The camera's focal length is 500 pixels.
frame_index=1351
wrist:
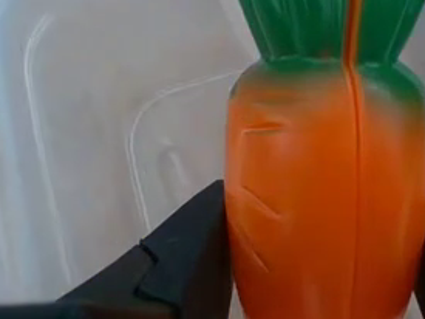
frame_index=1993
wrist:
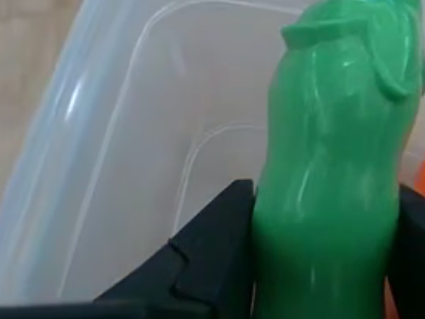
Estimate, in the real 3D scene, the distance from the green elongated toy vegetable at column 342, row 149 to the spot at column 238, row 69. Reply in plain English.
Approximately 75 mm.
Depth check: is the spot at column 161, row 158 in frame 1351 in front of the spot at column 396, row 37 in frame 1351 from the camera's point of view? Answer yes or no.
No
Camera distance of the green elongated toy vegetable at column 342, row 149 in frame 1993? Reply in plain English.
The depth is 81 mm.
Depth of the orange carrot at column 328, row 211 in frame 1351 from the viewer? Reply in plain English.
The camera is 76 mm from the orange carrot at column 328, row 211 in frame 1351.
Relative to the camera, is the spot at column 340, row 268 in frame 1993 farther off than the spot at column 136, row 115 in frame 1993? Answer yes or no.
No
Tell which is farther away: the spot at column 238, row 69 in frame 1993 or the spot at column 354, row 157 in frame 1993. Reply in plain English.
The spot at column 238, row 69 in frame 1993 is more distant.
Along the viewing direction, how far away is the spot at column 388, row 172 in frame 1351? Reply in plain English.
The spot at column 388, row 172 in frame 1351 sits about 76 mm away.
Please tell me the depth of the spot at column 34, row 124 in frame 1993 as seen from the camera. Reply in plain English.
Approximately 140 mm.
